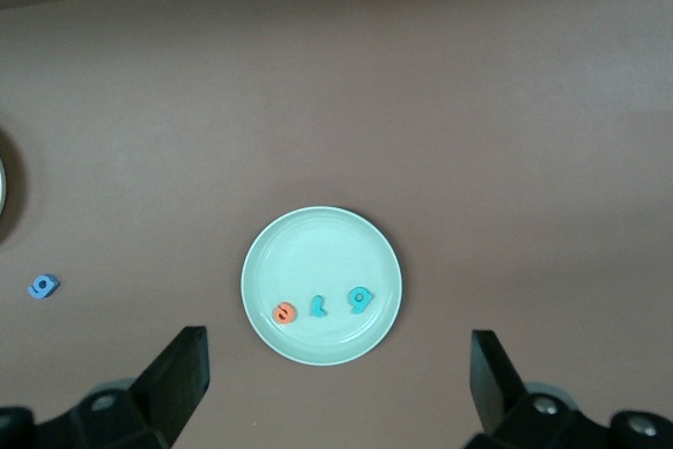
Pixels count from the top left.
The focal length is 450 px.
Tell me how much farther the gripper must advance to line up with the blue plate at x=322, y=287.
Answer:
Approx. 15.6 in
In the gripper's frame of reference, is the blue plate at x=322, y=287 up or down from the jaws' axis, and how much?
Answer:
5.1 in down
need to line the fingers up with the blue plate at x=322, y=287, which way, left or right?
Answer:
Left
